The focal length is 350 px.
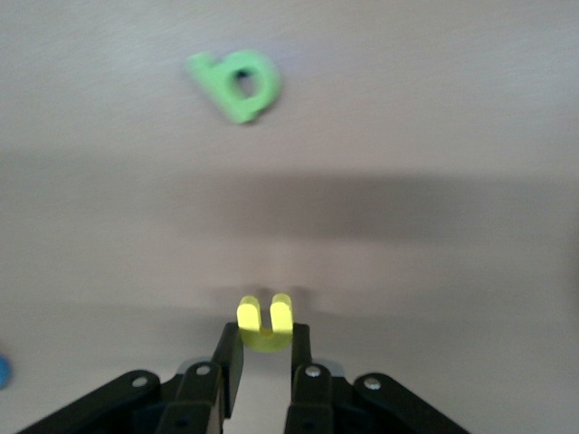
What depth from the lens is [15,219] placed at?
0.16 m

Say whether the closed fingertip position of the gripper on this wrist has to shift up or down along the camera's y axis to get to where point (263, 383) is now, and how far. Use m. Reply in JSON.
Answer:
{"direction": "down", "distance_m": 0.029}

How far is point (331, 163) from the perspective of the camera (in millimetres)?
156

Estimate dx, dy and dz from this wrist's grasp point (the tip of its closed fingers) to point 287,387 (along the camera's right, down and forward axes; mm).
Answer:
(8, 32, 24)

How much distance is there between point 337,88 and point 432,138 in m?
0.05

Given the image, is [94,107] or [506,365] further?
[506,365]

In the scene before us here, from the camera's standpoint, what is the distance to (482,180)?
15.9 centimetres

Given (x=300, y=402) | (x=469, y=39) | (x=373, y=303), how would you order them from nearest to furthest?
(x=300, y=402) < (x=469, y=39) < (x=373, y=303)

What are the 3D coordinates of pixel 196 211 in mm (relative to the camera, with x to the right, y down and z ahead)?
(-44, -3, 162)

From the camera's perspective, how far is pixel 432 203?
0.16 m

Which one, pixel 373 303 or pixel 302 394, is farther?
pixel 373 303

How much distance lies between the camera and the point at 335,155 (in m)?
0.15

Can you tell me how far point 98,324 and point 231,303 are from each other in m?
0.07

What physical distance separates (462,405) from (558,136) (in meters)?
0.15

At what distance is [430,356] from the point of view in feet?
0.60

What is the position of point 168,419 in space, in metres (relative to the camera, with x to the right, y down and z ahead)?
(-0.031, 0.051, 0.088)

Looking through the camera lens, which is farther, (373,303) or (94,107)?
(373,303)

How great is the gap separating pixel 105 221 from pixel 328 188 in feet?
0.34

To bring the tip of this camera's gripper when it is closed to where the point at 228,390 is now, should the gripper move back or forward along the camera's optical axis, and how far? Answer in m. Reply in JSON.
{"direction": "back", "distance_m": 0.037}

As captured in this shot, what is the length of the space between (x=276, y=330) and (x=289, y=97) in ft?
0.33

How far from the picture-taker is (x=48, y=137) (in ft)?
0.50

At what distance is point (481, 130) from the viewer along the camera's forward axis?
0.15m

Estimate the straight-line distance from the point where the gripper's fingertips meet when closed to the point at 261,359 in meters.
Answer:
0.03

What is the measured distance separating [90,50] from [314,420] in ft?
0.53

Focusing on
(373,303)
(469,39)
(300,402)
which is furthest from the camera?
(373,303)

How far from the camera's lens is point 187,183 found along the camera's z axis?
0.520ft

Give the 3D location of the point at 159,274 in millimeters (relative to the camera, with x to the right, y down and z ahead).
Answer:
(-64, 27, 170)
